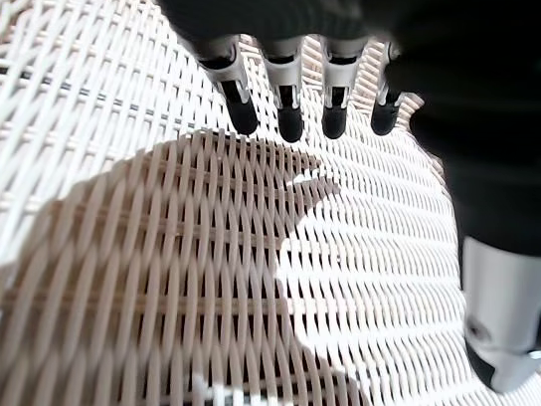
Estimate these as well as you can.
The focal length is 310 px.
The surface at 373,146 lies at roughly 233 millimetres from the camera.
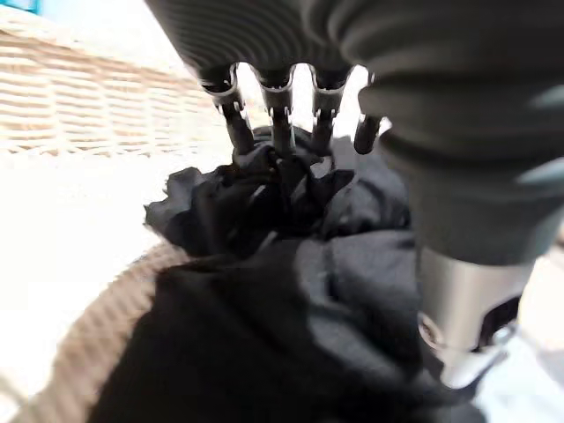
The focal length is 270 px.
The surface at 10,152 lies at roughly 184 millimetres from the camera.
